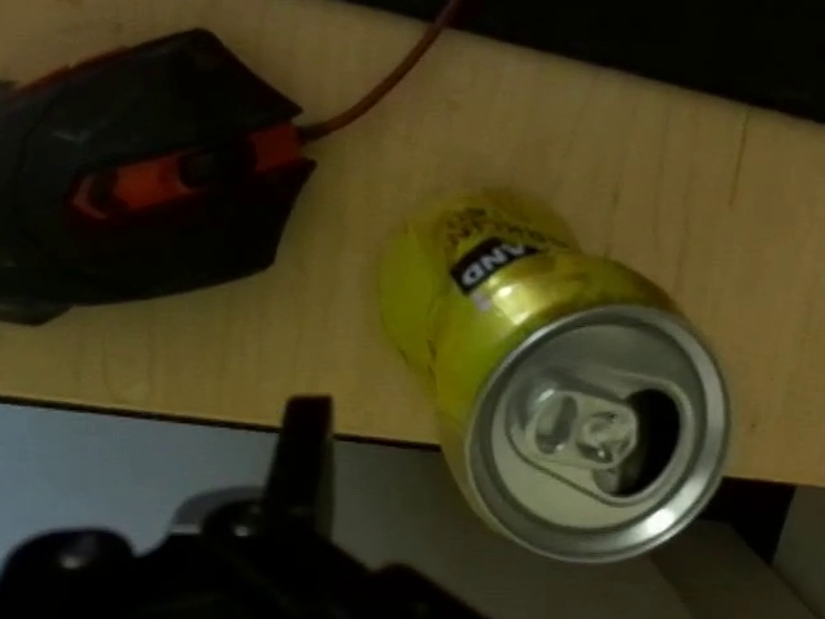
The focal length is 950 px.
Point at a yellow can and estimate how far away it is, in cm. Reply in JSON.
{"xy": [544, 370], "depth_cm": 17.0}
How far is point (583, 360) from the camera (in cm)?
17.0
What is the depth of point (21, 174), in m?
0.225
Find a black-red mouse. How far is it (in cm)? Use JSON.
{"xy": [97, 191], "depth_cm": 22.7}
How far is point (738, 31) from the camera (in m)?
0.274
